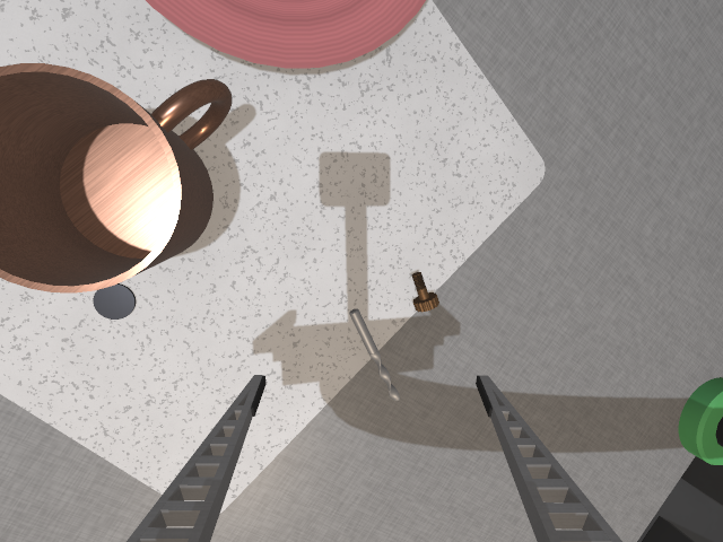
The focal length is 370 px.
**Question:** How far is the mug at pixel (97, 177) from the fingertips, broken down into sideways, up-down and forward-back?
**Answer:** Left by 16.6 cm, up by 7.3 cm and forward by 9.3 cm

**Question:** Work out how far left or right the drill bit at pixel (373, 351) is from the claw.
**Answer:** Right by 0.4 cm

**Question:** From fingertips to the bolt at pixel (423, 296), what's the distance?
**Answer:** 12.1 cm

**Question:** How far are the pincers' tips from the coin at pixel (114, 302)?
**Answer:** 18.2 cm

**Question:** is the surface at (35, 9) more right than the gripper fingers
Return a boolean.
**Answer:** False

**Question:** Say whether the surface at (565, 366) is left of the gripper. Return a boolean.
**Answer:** False

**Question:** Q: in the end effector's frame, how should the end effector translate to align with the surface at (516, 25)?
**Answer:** Right by 11.0 cm and up by 16.7 cm

